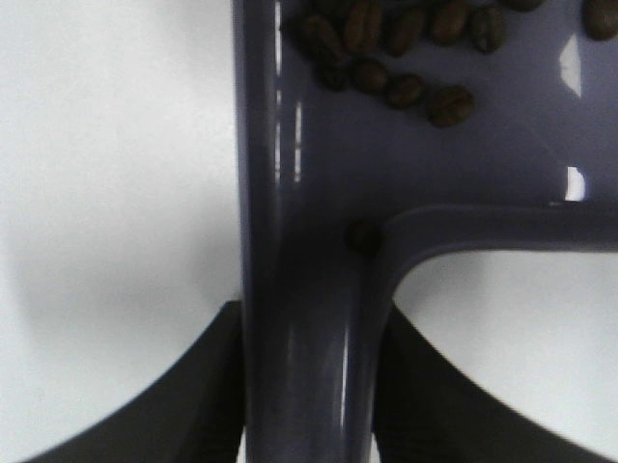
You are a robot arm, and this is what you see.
dustpan handle (x, y): (305, 318)
